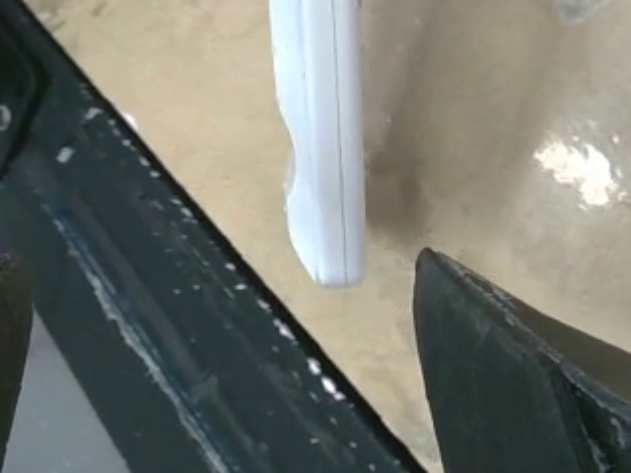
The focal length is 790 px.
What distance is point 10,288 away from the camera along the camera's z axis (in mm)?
131

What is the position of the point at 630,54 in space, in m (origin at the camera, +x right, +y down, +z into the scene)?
(0.081, -0.048, 0.211)

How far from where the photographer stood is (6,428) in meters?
0.13

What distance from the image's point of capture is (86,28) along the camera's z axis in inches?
14.10

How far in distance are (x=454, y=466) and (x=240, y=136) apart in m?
0.20

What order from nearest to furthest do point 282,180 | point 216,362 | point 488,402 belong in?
point 488,402 → point 282,180 → point 216,362

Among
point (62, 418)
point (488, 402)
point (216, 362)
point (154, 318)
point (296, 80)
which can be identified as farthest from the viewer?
point (62, 418)

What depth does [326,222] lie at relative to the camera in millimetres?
207

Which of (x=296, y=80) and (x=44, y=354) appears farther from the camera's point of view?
(x=44, y=354)

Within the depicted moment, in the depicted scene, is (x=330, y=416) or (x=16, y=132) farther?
(x=16, y=132)

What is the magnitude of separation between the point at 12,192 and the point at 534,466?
352 millimetres

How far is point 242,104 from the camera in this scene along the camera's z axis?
0.976ft

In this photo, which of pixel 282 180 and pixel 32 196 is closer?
pixel 282 180

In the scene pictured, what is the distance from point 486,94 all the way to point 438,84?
0.65 inches

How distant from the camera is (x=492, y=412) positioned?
0.354 feet

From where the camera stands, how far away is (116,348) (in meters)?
0.34

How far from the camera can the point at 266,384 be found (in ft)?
0.96

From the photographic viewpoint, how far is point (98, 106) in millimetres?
352

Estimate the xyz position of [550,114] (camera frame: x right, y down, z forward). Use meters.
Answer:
(0.065, -0.034, 0.226)

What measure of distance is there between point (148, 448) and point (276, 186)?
0.421 feet

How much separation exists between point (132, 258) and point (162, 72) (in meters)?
0.08

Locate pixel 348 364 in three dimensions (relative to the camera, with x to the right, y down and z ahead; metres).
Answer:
(0.010, 0.043, 0.275)

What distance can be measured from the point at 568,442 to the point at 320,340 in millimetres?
199
